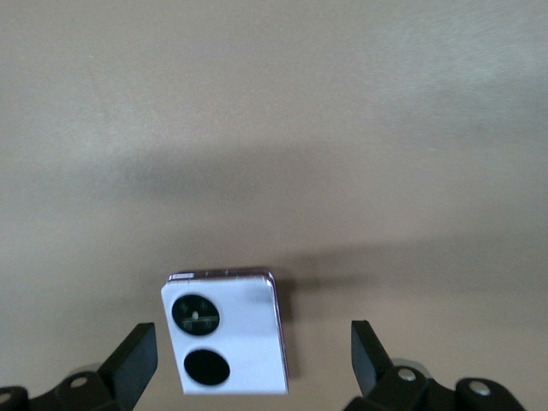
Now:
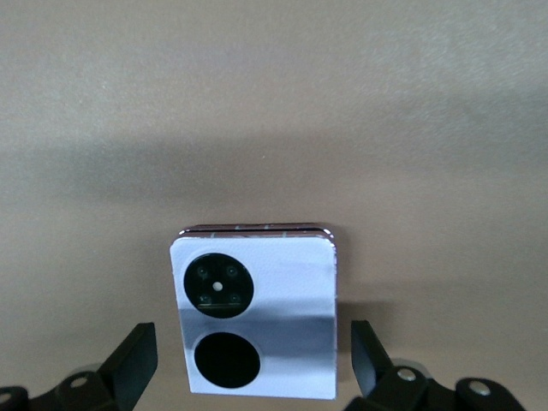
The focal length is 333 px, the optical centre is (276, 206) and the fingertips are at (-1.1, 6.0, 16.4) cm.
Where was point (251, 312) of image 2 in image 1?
[219, 334]
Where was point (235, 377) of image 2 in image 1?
[214, 379]
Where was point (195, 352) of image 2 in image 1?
[184, 362]
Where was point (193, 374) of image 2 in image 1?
[184, 379]
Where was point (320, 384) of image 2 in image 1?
[274, 384]
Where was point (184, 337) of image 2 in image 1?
[175, 352]
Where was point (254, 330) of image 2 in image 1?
[223, 346]
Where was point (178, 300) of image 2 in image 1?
[169, 327]
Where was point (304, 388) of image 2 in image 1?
[263, 387]
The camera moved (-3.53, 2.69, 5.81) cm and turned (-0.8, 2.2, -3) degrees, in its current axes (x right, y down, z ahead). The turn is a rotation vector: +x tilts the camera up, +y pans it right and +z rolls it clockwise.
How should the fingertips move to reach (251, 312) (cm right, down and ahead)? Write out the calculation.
In image 1: (219, 334)
Lens distortion: small
Corrected for the turn = (219, 334) rotated by (0.8, -2.2, 3) degrees = (200, 326)
Parallax in x = 200 − 251 = -51 px
Pixels from centre = 200 − 276 = -76 px
Depth = (focal length × move right − pixels from centre × move ahead) ÷ parallax = (333 × (-3.53) − (-76) × 5.81) ÷ (-51) = (-1175.49 − (-441.56)) ÷ (-51) = -733.93 ÷ (-51) = 14.4 cm
Right of the camera = (x − centre x) × depth ÷ focal length = (251 − 276) × 14.4 ÷ 333 = -1.1 cm
Down from the camera = (y − centre y) × depth ÷ focal length = (312 − 206) × 14.4 ÷ 333 = 4.6 cm
From the fingertips = (right, down, depth) − fingertips = (-1.1, 4.6, 14.4) − (-1.1, 6.0, 16.4) = (0.0, -1.4, -2.0) cm
Is that point where the fingertips would close? maybe
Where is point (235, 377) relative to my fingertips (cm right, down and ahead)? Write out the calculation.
In image 1: (214, 379)
Lens distortion: small
Corrected for the turn = (214, 379) rotated by (0.8, -2.2, 3) degrees = (192, 371)
Parallax in x = 192 − 235 = -43 px
Pixels from centre = 192 − 276 = -84 px
Depth = (focal length × move right − pixels from centre × move ahead) ÷ parallax = (333 × (-3.53) − (-84) × 5.81) ÷ (-43) = (-1175.49 − (-488.04)) ÷ (-43) = -687.45 ÷ (-43) = 16.0 cm
Right of the camera = (x − centre x) × depth ÷ focal length = (235 − 276) × 16.0 ÷ 333 = -2.0 cm
Down from the camera = (y − centre y) × depth ÷ focal length = (377 − 206) × 16.0 ÷ 333 = 8.2 cm
From the fingertips = (right, down, depth) − fingertips = (-2.0, 8.2, 16.0) − (-1.1, 6.0, 16.4) = (-0.9, 2.2, -0.4) cm
Is that point where the fingertips would close? no
